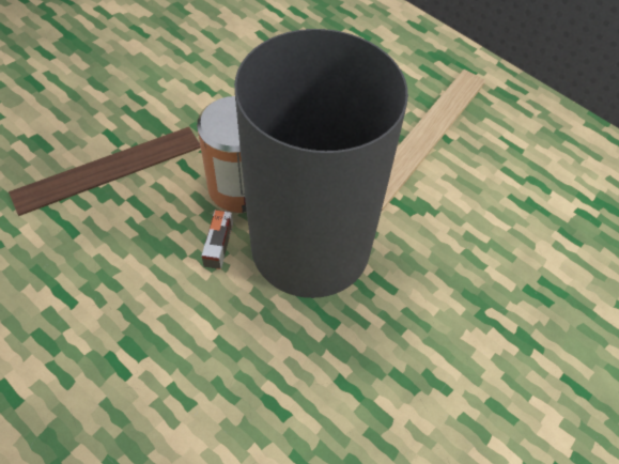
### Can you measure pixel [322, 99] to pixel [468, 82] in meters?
0.312

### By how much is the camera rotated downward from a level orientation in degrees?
57

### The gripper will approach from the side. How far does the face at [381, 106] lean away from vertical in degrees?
0

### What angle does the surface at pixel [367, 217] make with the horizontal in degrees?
89

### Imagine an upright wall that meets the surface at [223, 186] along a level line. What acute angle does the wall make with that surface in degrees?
0

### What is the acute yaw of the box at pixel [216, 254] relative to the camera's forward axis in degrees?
6

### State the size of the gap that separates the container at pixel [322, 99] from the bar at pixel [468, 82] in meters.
0.020

